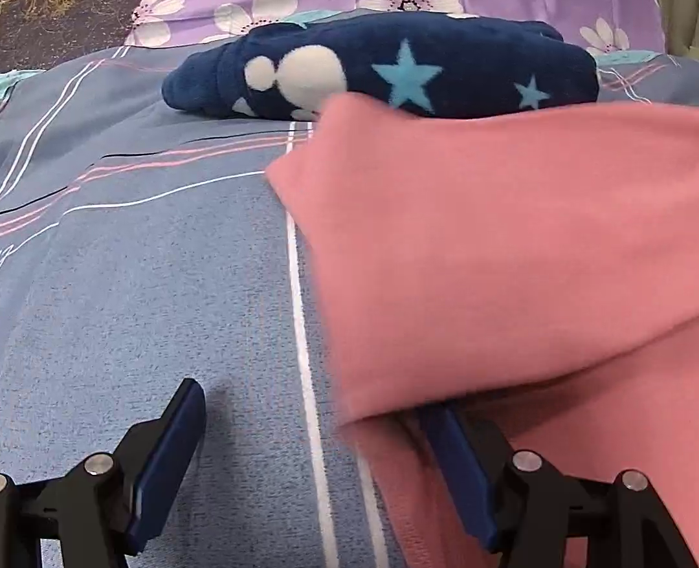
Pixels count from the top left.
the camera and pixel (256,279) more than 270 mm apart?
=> No
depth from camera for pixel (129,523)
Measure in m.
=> ~0.058 m
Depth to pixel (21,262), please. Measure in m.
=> ~0.178 m
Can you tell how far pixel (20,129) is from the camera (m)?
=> ~0.301 m
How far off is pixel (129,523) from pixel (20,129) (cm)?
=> ~45.7 cm
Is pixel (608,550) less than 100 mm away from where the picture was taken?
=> Yes
